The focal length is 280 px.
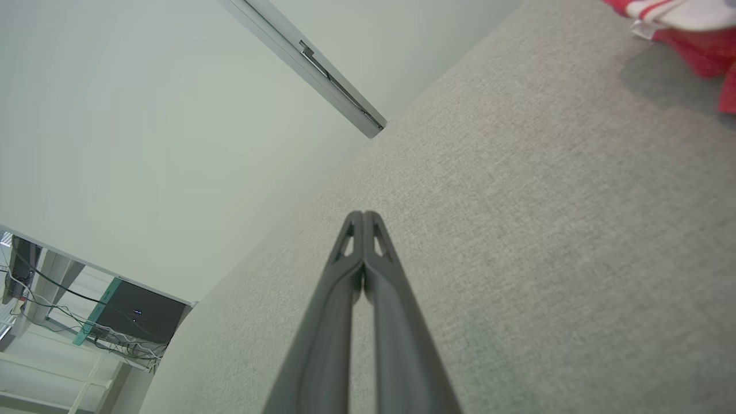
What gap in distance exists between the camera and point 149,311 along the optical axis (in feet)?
5.33

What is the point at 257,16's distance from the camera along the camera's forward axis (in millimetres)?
543

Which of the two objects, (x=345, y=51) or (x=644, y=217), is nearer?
(x=644, y=217)

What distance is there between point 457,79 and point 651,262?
264 millimetres

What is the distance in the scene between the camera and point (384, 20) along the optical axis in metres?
0.56

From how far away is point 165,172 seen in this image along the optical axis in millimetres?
730

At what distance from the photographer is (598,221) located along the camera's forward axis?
5.20 inches

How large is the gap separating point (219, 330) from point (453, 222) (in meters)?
0.37

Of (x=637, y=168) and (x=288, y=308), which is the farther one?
(x=288, y=308)

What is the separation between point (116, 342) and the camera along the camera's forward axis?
5.184 feet

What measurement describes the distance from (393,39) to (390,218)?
0.48 meters

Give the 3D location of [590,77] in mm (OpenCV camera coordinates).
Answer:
(146, -83, 180)

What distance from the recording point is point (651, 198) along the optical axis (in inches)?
4.80

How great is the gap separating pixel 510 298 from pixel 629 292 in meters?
0.05

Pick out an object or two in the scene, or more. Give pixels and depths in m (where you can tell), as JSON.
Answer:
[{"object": "garment", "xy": [704, 54]}, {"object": "dark box", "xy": [137, 314], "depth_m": 1.582}]

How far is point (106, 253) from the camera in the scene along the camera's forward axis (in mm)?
904

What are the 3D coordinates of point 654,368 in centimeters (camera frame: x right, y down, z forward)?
(10.4, 6.0, 9.5)

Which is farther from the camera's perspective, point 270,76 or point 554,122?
point 270,76
